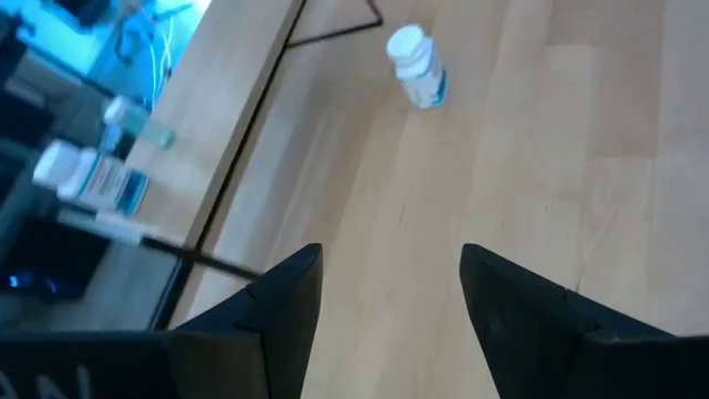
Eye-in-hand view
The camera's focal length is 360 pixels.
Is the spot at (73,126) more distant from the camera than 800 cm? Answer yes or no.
No
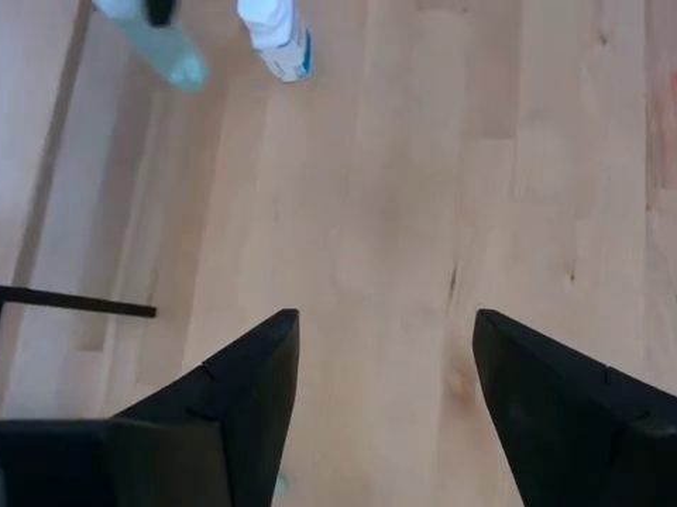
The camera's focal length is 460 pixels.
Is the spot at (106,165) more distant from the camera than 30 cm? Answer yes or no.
Yes
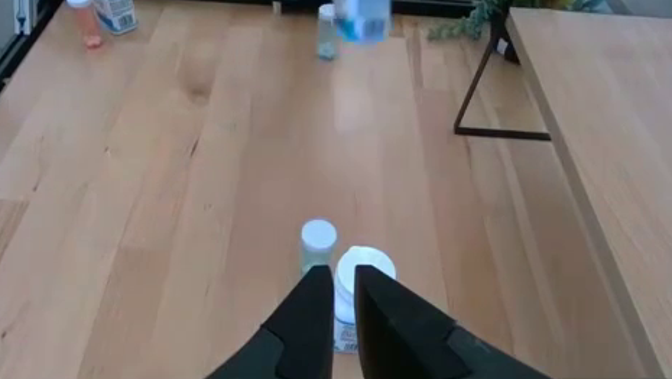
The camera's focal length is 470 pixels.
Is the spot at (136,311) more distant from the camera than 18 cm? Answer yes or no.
Yes
